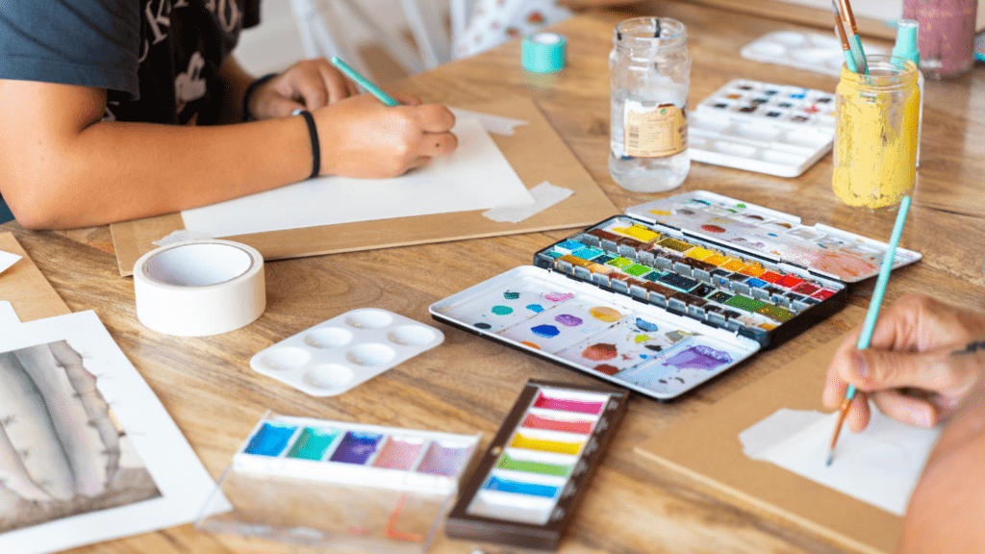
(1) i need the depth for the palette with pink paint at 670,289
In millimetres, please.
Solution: The depth is 977 millimetres.
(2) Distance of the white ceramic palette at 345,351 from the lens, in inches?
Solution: Roughly 37.0 inches from the viewpoint.
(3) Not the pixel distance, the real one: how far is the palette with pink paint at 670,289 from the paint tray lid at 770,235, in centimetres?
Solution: The distance is about 12.8 centimetres.
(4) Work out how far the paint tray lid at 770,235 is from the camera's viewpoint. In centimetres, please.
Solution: The depth is 106.1 centimetres.
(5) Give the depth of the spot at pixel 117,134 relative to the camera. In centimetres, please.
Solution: It's roughly 114.1 centimetres from the lens.
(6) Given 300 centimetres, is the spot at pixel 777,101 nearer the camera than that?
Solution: yep
